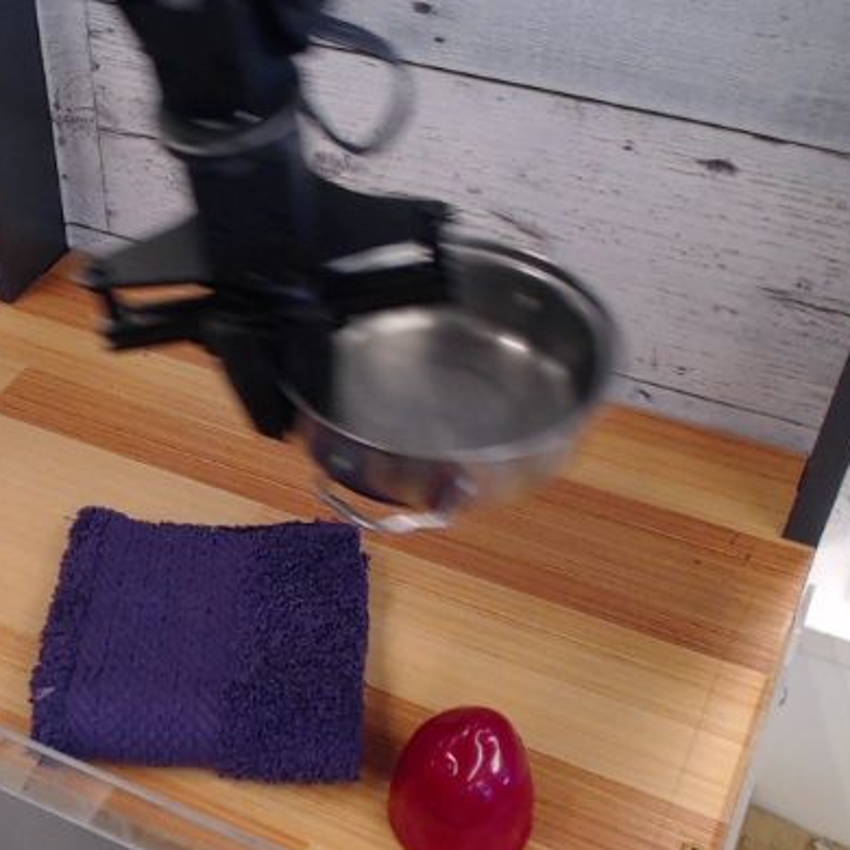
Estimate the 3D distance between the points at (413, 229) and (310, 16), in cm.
6.5
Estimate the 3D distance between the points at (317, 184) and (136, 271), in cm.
5.8
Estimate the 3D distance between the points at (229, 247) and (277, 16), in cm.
6.8
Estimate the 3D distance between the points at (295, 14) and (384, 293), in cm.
9.0
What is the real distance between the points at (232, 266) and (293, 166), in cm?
3.5
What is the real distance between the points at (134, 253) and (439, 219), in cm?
8.6
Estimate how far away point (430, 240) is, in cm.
36.5
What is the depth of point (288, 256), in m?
0.36
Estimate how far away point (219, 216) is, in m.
0.35
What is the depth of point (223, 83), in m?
0.32
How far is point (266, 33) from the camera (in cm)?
31.5
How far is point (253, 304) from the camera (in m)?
0.38
